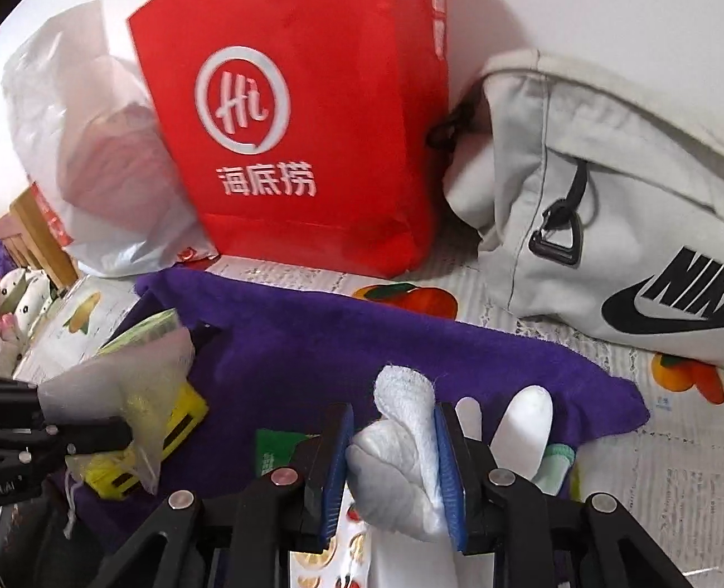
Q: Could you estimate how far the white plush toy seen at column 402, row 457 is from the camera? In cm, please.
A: Depth: 9.9 centimeters.
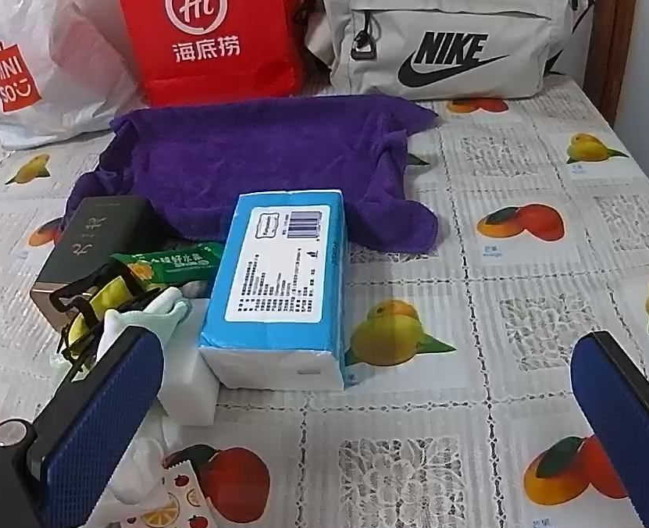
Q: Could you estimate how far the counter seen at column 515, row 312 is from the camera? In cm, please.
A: Depth: 36.1 centimeters.
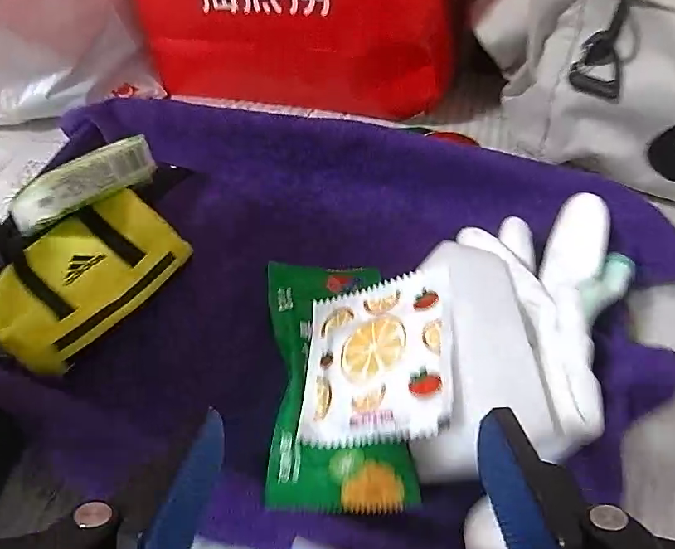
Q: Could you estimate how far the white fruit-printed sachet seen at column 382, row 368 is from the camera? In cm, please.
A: Depth: 18.3 centimeters.
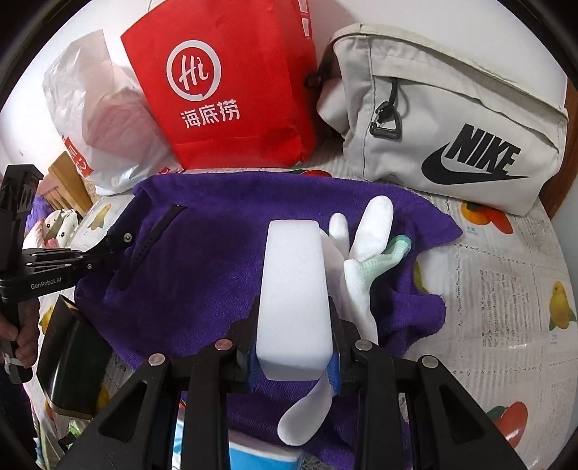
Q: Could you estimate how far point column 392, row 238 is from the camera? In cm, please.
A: Depth: 14.1 centimeters.
